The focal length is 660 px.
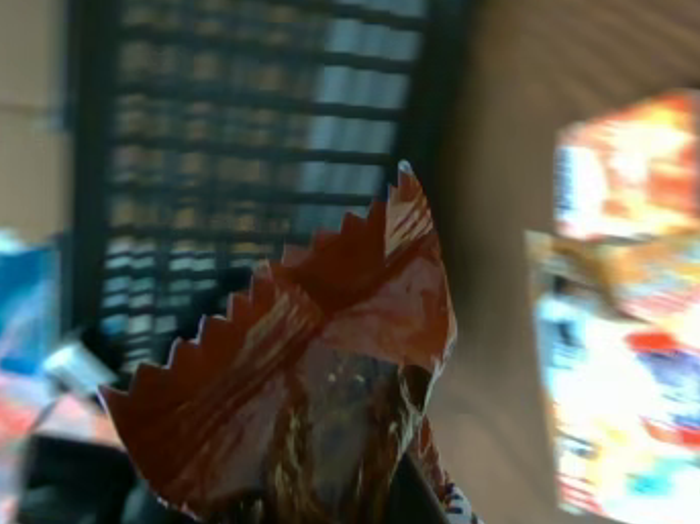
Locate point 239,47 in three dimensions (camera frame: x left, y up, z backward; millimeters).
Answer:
(72, 139, -427)

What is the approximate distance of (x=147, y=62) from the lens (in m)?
0.41

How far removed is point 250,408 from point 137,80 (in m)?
0.39

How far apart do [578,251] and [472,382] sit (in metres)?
0.17

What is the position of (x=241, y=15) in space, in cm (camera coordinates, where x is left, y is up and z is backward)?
(6.9, 15.7, -41.7)

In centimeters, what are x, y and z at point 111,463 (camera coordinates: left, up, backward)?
(17.7, -15.0, -48.3)

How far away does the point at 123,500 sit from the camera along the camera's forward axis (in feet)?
1.58

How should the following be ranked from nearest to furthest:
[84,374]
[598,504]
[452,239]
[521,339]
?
[598,504] < [521,339] < [84,374] < [452,239]

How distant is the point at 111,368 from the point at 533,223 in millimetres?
299

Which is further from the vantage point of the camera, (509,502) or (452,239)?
(452,239)

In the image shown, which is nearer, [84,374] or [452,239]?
[84,374]

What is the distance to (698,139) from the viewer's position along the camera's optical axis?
0.858 feet

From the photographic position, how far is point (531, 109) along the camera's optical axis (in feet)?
1.33

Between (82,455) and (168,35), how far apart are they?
0.996ft

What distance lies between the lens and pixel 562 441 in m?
0.30

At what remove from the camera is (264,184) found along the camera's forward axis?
48.9 centimetres

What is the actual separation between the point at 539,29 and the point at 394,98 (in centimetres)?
12.0

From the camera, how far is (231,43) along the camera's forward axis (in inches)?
16.71

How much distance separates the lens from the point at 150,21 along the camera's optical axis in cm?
39.9

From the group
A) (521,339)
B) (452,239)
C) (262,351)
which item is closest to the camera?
(262,351)

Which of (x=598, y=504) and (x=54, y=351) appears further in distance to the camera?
(x=54, y=351)

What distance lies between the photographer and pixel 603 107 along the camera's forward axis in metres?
0.34

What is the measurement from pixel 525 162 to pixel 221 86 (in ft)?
0.66
